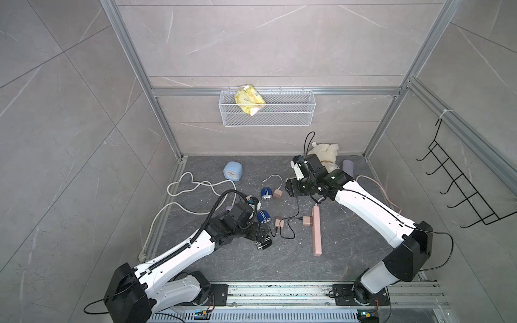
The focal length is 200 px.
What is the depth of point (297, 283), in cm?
78.7
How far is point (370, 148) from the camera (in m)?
1.210
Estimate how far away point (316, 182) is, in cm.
58.5
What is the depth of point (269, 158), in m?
1.213
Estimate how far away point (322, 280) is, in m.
0.791
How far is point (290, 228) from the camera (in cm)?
93.0
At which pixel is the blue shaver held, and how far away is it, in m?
(267, 193), 1.013 m
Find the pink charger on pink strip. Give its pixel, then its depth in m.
(307, 221), 0.927 m
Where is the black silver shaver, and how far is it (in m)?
(268, 241), 0.858 m
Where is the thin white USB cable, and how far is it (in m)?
(265, 180), 1.092 m
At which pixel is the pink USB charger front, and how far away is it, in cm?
(277, 193), 102.5 cm
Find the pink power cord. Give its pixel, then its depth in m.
(359, 175), 1.096 m
